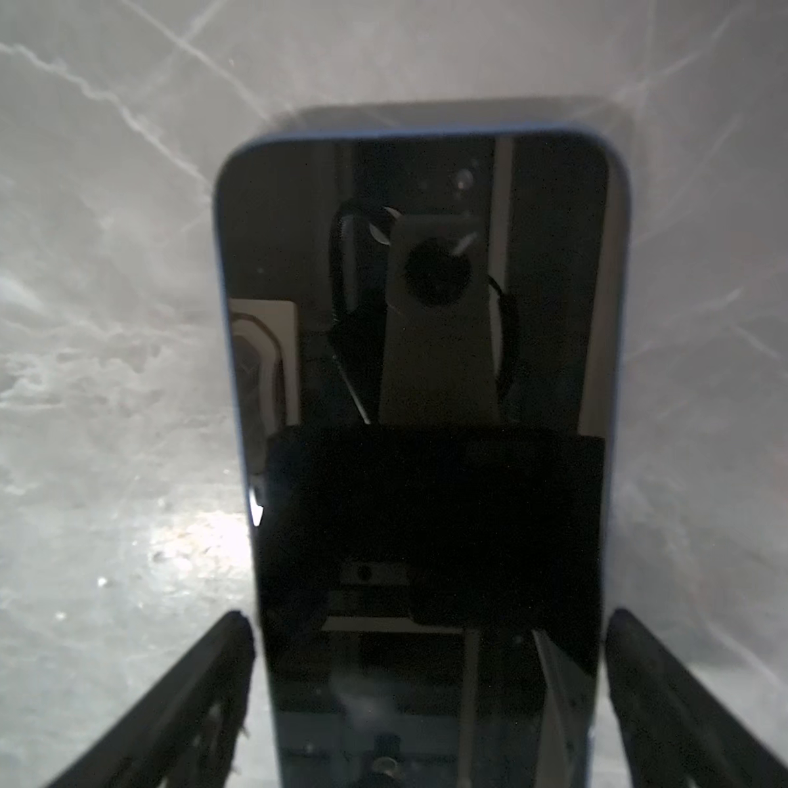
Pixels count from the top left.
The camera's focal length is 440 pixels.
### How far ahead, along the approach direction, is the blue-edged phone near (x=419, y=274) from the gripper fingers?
around 1.8cm

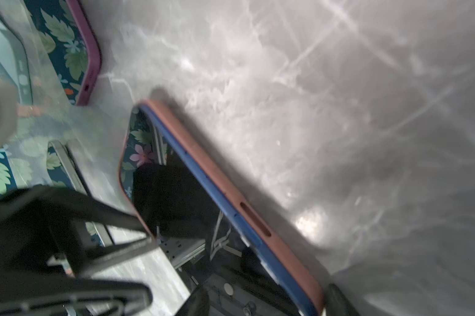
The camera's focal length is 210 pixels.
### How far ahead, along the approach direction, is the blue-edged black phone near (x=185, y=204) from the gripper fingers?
around 3.8cm

